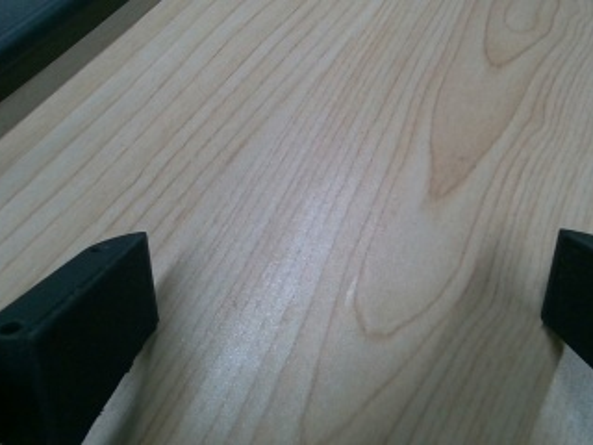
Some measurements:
**Question:** Need the farther of the spot at (267, 104) and the spot at (201, 305) from the camera. Return JSON.
**Answer:** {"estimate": "spot at (267, 104)"}

**Question:** Is the spot at (453, 230) more than 0.042 metres from where the picture was taken? Return JSON.
**Answer:** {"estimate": true}

**Question:** By what amount is the spot at (126, 212) deeper than the spot at (136, 325) (metres)? Return JSON.
**Answer:** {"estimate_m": 0.020}

